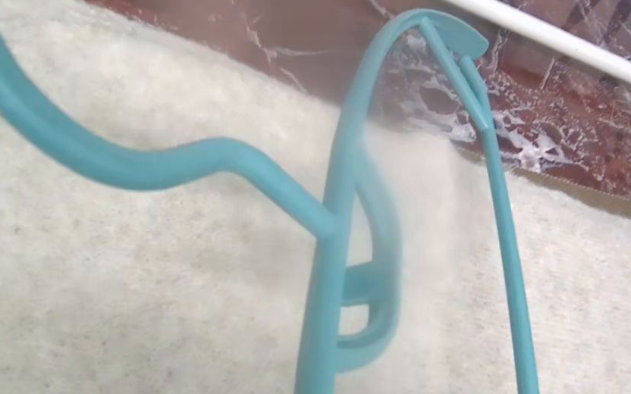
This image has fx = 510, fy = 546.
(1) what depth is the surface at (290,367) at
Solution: 0.176 m
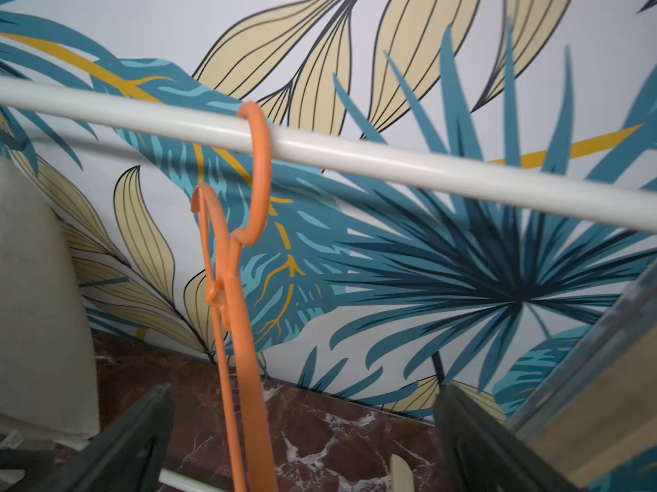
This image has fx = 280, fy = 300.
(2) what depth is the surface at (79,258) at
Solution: 0.439 m
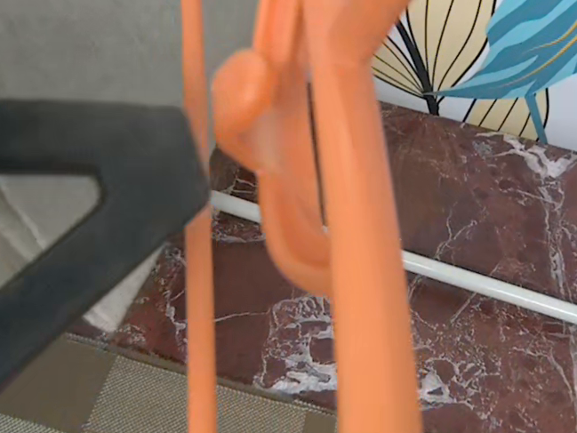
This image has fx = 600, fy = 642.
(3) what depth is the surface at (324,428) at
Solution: 0.398 m
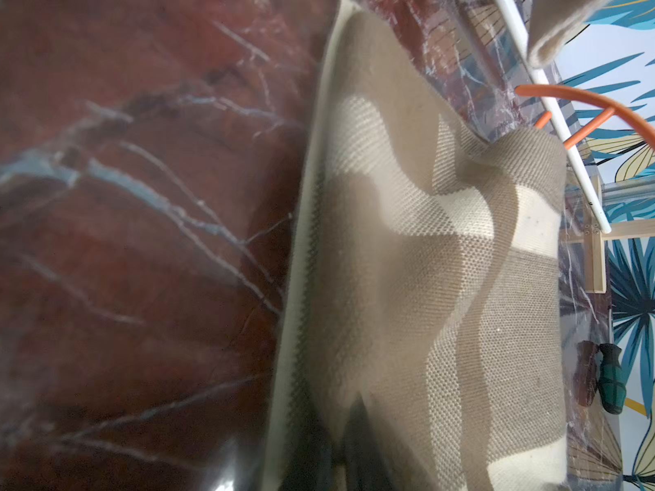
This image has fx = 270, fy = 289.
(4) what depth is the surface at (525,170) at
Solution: 0.159 m
